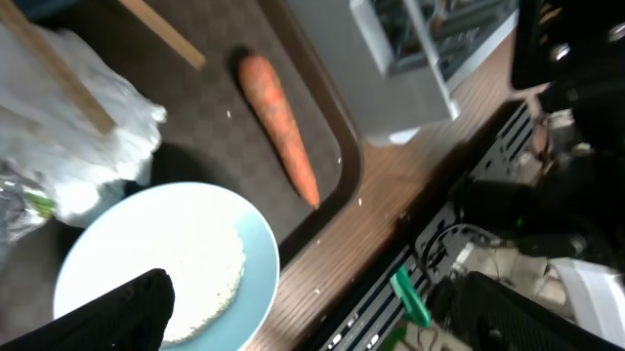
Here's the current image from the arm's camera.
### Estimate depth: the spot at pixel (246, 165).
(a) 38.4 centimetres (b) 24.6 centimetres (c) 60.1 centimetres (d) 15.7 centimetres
b

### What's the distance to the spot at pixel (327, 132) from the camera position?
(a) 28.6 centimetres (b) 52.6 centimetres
a

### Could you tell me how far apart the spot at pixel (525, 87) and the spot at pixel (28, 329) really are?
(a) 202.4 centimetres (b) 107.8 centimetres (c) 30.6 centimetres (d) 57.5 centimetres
c

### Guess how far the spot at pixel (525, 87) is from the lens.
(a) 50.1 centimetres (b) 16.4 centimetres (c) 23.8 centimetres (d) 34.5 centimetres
b

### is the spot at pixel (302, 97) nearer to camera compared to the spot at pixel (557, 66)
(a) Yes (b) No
b

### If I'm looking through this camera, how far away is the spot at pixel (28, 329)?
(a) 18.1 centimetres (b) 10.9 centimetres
a

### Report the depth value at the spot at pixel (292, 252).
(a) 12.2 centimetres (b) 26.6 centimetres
b

